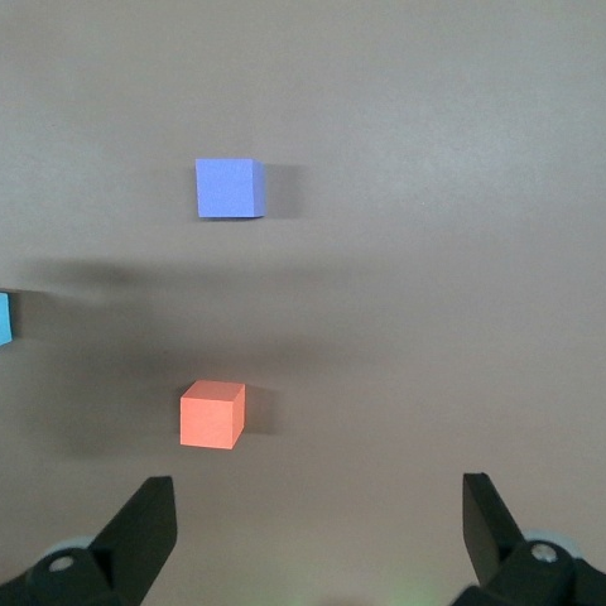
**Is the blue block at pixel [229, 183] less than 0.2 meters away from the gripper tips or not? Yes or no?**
No.

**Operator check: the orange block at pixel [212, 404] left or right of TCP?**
Left.

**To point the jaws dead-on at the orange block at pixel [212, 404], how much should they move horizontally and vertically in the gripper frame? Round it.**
Left by 15 centimeters; down by 10 centimeters.

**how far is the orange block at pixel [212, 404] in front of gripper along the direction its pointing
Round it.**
Around 39 centimeters.

